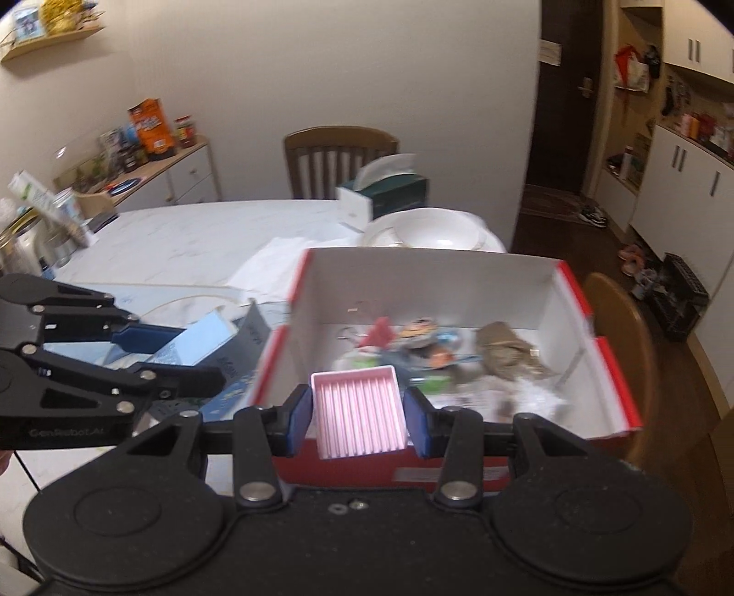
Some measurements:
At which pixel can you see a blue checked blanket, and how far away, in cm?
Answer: Not in the image.
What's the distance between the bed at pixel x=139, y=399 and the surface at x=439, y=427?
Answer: Not in view.
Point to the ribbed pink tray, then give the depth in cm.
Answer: x=358, y=415, 14.8 cm
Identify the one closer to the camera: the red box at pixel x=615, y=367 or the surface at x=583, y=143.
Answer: The red box at pixel x=615, y=367.
